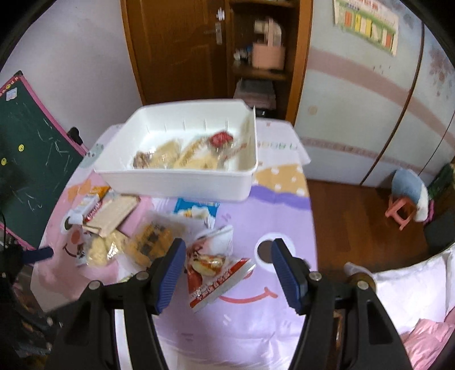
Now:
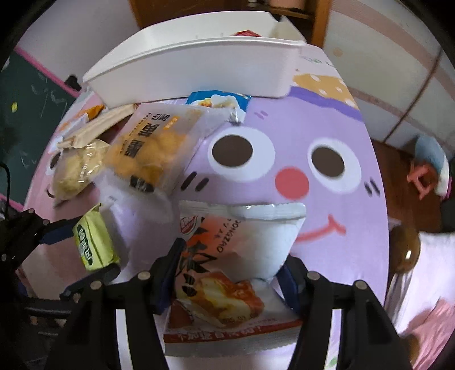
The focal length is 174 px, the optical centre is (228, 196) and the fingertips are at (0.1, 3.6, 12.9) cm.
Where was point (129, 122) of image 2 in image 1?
[138, 224]
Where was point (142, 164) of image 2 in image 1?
[153, 261]
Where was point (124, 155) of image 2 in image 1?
[140, 252]
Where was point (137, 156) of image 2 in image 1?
[149, 255]
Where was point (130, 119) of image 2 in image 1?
[138, 219]
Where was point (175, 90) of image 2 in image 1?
[165, 193]
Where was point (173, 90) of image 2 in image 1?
[164, 193]
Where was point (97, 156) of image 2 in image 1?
[117, 243]
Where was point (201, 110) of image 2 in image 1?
[185, 223]
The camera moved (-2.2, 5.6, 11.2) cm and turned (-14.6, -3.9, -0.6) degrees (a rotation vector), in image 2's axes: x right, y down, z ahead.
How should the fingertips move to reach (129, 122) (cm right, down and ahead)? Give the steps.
Same point in image 1: (138, 224)
Lens distortion: too large to triangulate
Depth ≈ 14.7 cm
Right of the camera ≈ -10.2 cm
Down from the camera ≈ -7.6 cm
From the fingertips = (right, down, depth) - fingertips = (-10.2, -7.6, 14.7) - (0.1, 3.6, 12.9) = (-10.3, -11.2, 1.8) cm
Between the fingers? no
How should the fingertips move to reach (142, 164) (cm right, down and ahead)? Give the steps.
Same point in image 1: (153, 261)
Lens distortion: too large to triangulate
Depth ≈ 12.3 cm
Right of the camera ≈ -6.7 cm
Down from the camera ≈ -2.5 cm
From the fingertips = (right, down, depth) - fingertips = (-6.7, -2.5, 12.3) - (0.1, 3.6, 12.9) = (-6.8, -6.1, -0.6) cm
Between the fingers? no
